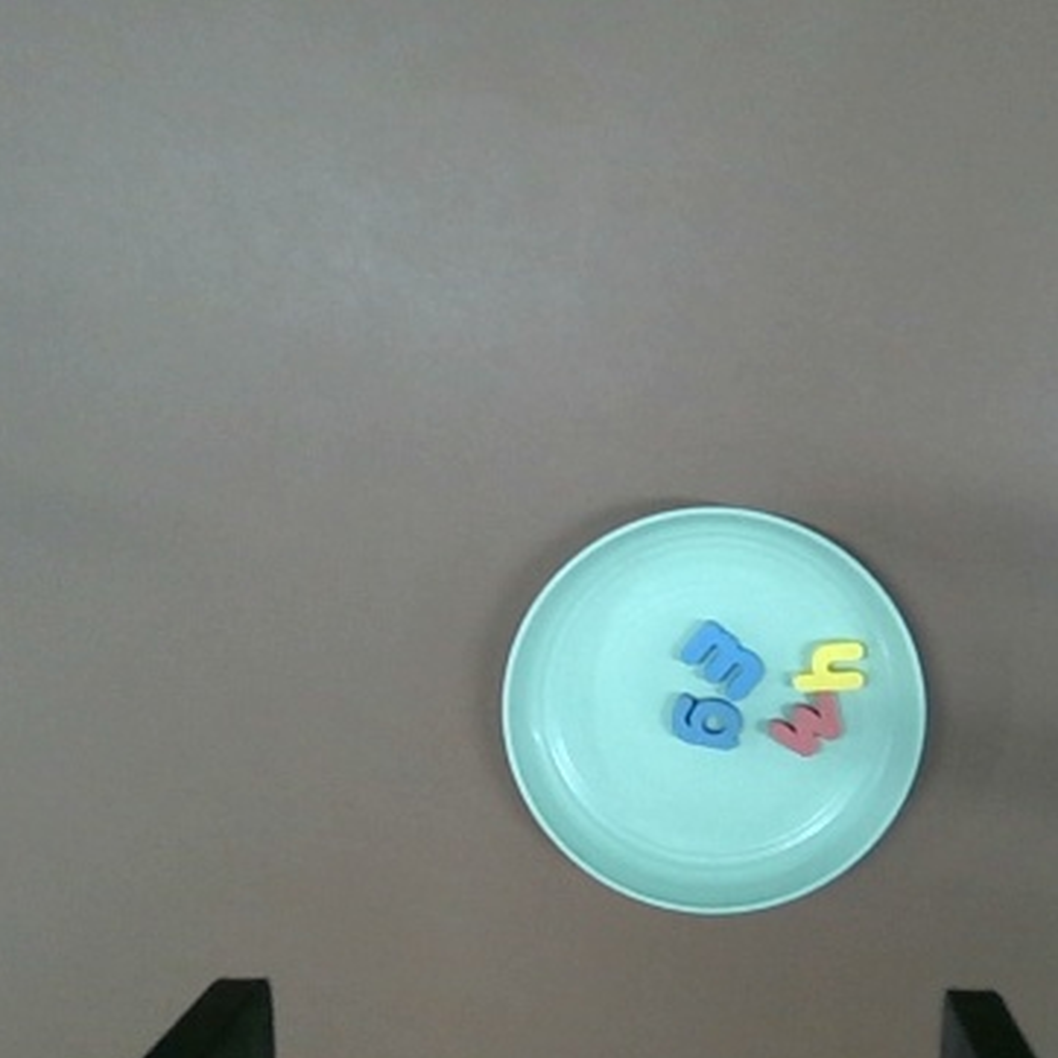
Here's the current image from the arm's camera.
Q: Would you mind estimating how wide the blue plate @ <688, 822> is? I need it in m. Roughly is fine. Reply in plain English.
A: The blue plate @ <688, 822> is roughly 0.20 m across.
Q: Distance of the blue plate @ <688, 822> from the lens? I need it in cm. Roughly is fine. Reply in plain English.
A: The camera is separated from the blue plate @ <688, 822> by 57 cm.
